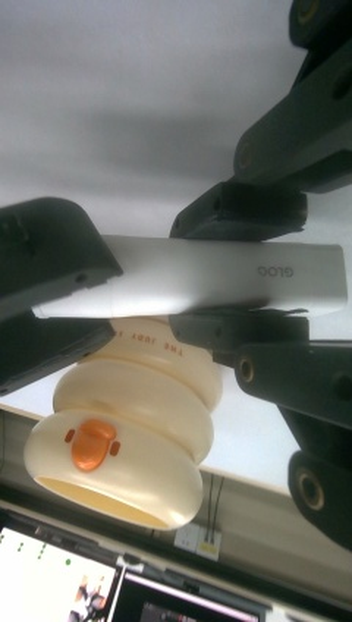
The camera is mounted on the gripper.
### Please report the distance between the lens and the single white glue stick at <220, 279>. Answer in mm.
Looks like 88 mm.

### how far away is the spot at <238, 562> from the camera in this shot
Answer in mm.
The camera is 1210 mm from the spot at <238, 562>.

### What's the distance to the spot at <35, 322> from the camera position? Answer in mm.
107 mm from the camera.

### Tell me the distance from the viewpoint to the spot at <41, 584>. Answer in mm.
I'd estimate 1503 mm.

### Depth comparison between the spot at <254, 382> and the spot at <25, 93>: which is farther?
The more distant is the spot at <25, 93>.

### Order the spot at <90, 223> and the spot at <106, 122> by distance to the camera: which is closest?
the spot at <90, 223>

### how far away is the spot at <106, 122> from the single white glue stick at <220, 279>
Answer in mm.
About 83 mm, straight-line.

